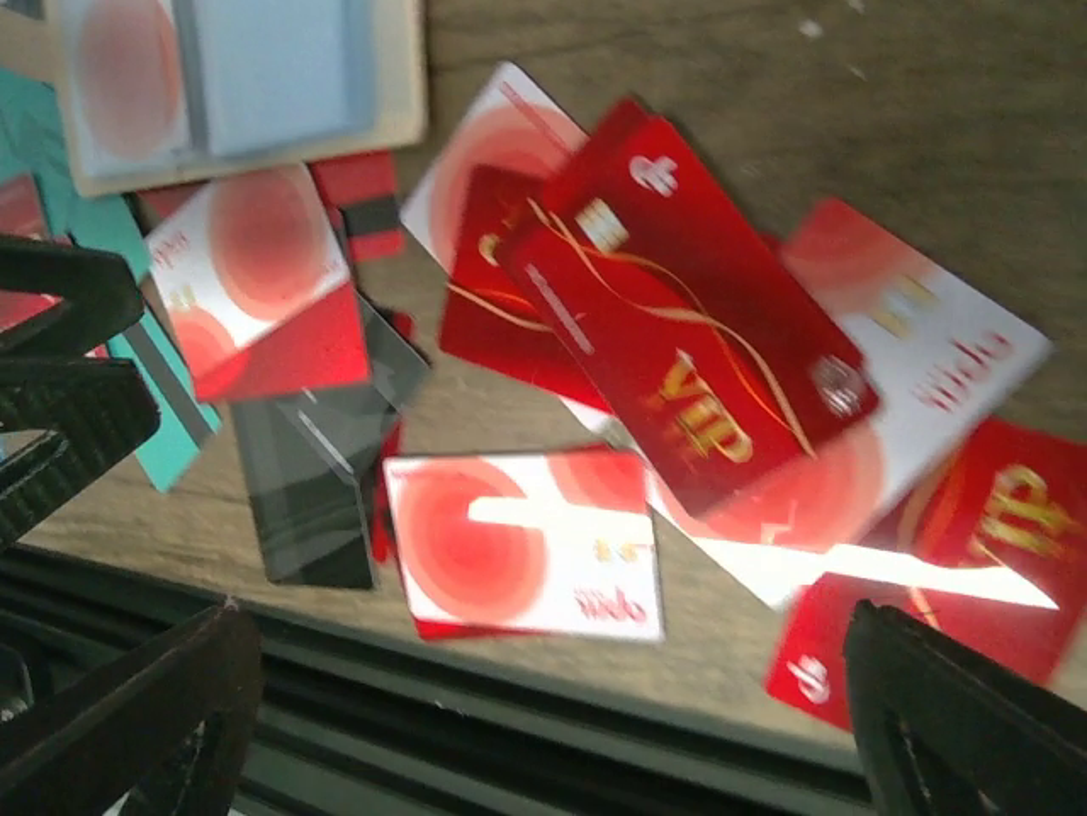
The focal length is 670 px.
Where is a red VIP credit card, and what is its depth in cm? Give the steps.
Position in the image: (726, 373)
Edge pixels: (570, 163), (792, 456)
Size in pixels = √((792 − 570)² + (456 − 163)²) = 368 px
True size ≈ 9.1 cm
Distance = focal length × true size ÷ size in pixels = 670 × 9.1 ÷ 368 = 16.6 cm
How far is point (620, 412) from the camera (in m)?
0.173
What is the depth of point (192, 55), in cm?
20.4
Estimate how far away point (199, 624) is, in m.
0.083
